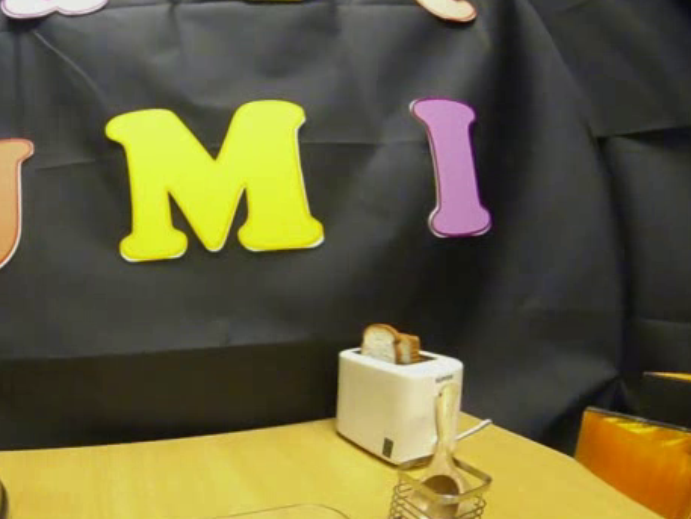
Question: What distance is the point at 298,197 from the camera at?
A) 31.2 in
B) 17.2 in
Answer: A) 31.2 in

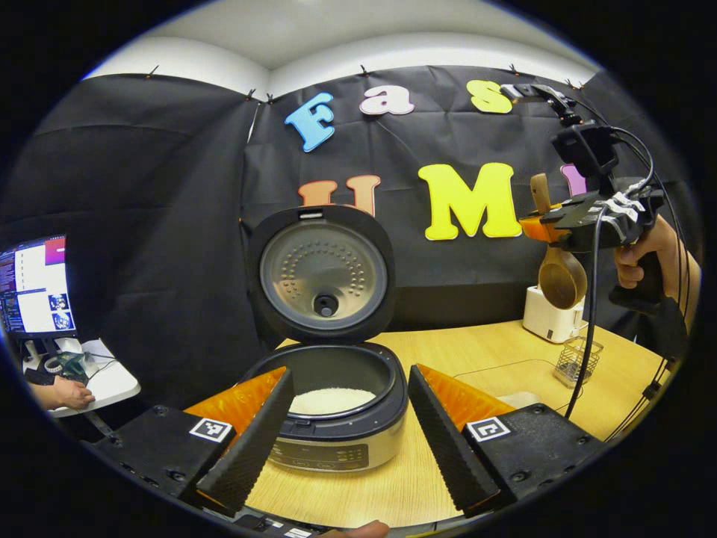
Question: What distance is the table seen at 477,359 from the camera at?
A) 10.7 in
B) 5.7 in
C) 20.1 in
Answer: C) 20.1 in

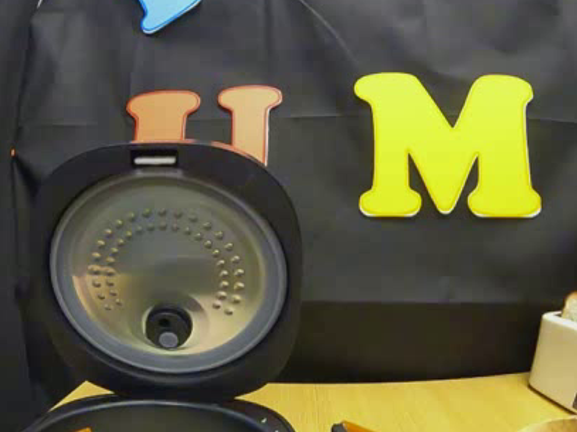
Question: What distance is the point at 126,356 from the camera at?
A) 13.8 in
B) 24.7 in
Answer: A) 13.8 in

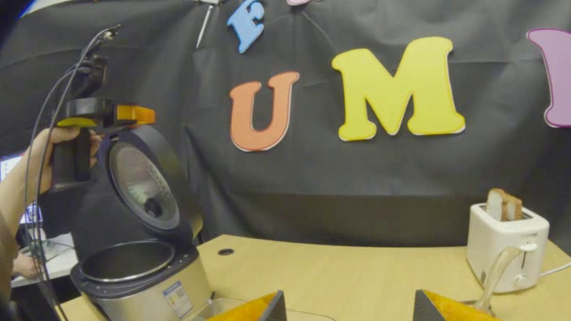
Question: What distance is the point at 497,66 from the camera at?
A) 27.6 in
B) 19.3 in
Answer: B) 19.3 in

